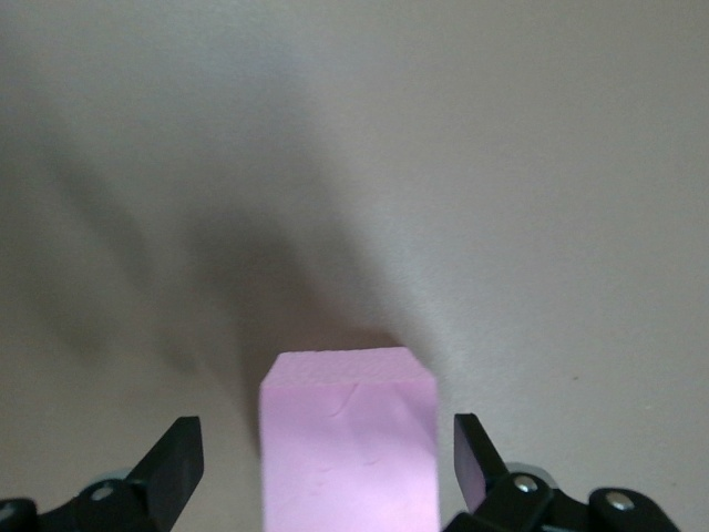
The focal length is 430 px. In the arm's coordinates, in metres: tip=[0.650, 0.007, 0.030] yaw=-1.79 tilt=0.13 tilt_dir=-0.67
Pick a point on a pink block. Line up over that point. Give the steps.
Pink block: at (348, 416)
Spot straight below the gripper: (329, 423)
Gap right in the picture ≈ 0.007 m
Gap up in the picture ≈ 0.011 m
Picture right, in the arm's axes = (cos(yaw), sin(yaw)) = (cos(-1.79), sin(-1.79)) = (-0.217, -0.976)
Picture up, in the arm's axes = (-sin(yaw), cos(yaw)) = (0.976, -0.217)
Move = gap right · picture right + gap up · picture up = 0.007 · (-0.217, -0.976) + 0.011 · (0.976, -0.217) = (0.009, -0.009) m
Target = tip + move = (0.650, 0.007) + (0.009, -0.009) = (0.659, -0.002) m
Length of the move = √(0.009² + (-0.009)²) = 0.013 m
Lined up before moving (within 0.02 m)? 0.013 < 0.02, so yes
